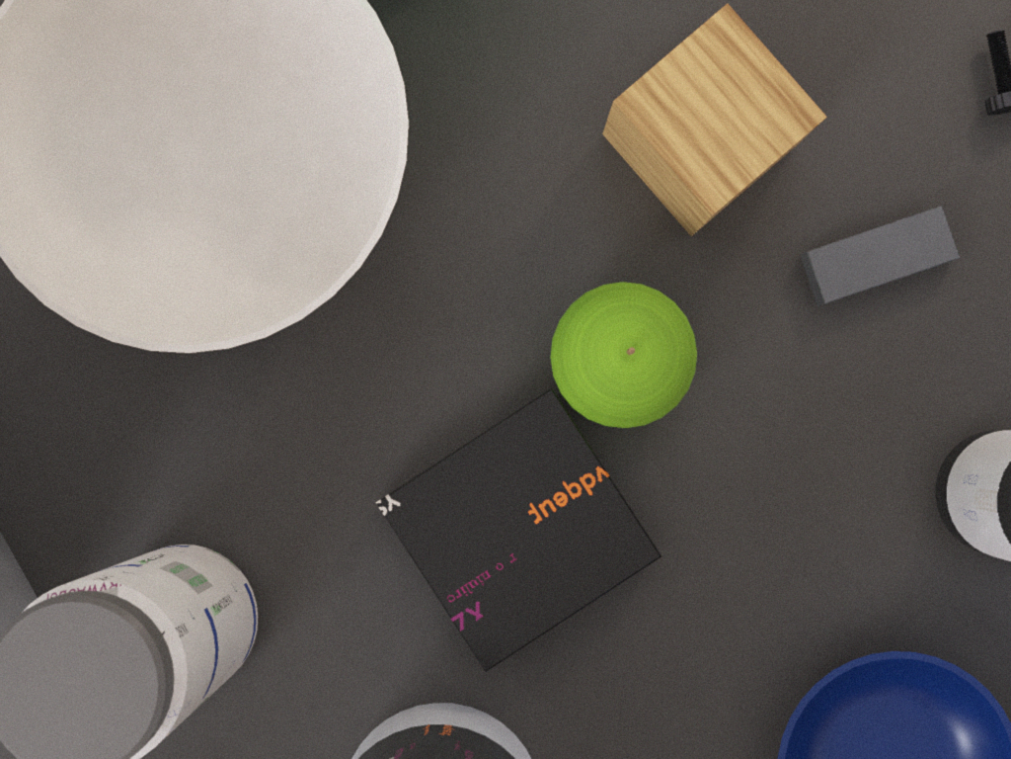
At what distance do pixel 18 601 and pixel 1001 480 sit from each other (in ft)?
1.324

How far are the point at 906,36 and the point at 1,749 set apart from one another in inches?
20.00

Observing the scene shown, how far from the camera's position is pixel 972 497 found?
526mm

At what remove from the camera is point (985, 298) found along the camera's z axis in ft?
1.882

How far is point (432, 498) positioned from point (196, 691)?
0.427 feet

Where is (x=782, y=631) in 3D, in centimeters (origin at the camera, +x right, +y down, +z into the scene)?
(12.1, 11.0, 57.0)

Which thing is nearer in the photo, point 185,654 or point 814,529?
point 185,654

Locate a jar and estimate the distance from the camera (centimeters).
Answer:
(122, 654), 42.1 centimeters

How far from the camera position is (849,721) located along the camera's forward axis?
0.564m

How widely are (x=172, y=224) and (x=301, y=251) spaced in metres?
0.061

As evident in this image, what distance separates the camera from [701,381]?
573 mm

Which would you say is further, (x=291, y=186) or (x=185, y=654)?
(x=291, y=186)

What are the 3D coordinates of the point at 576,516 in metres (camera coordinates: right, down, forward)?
(0.030, 0.057, 0.544)

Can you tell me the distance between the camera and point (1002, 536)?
501 millimetres

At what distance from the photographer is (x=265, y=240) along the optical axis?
57.0 cm

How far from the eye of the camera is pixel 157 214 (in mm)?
571

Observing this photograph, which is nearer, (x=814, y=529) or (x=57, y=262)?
(x=57, y=262)

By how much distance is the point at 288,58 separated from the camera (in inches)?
22.29
